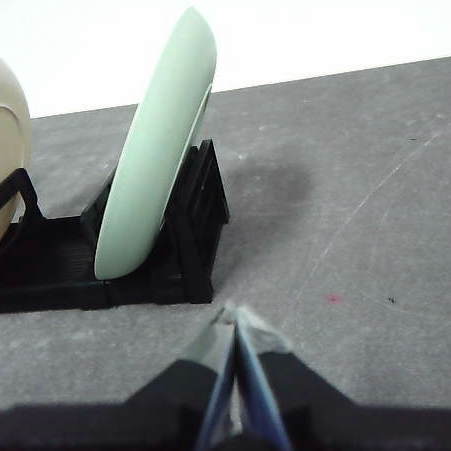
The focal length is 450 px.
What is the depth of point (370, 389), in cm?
24.3
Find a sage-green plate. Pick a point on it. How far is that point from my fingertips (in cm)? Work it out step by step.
Where the fingertips would meet: pixel (236, 317), depth ~ 13.4 cm
Sage-green plate: pixel (170, 112), depth ~ 23.9 cm
Ahead = object depth - fingertip depth = 23.9 - 13.4 = 10.5 cm
Right of the fingertips ~ -3.5 cm
Down from the fingertips ~ -8.9 cm
Straight-line distance = sqrt(ahead**2 + right**2 + down**2) = sqrt(10.5**2 + (-3.5)**2 + (-8.9)**2) = 14.2 cm
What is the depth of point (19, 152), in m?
0.398
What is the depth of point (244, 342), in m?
0.105
